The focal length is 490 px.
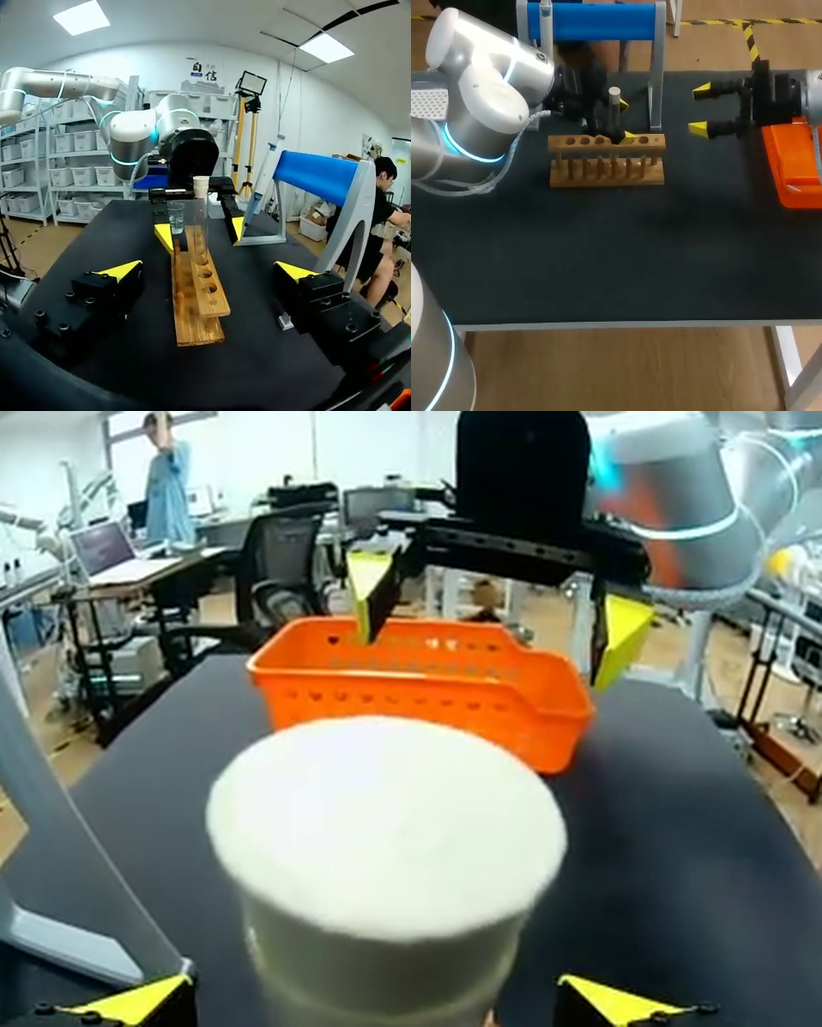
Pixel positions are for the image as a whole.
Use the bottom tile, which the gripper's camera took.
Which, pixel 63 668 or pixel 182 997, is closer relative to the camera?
pixel 182 997

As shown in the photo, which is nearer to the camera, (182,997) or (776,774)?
(182,997)

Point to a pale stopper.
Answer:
[383,832]

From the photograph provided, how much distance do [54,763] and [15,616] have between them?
2597 mm

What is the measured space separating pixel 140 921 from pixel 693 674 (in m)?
2.493

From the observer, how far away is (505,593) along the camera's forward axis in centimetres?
375.5

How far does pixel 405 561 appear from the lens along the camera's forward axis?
24.1 centimetres

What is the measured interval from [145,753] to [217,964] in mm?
276

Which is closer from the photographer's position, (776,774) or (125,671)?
(776,774)

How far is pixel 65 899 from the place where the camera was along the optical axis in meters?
0.269

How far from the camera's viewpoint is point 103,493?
113.27 inches

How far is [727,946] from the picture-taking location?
0.254m

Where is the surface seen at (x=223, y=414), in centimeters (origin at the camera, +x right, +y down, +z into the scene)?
(-191.1, -345.7, 440.0)

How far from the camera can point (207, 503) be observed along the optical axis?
4.805 m

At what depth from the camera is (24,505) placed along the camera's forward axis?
12.073ft

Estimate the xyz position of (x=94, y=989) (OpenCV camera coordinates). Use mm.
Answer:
(-186, 151, 212)

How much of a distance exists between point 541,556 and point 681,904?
246 mm

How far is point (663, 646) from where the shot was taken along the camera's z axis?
3.380m
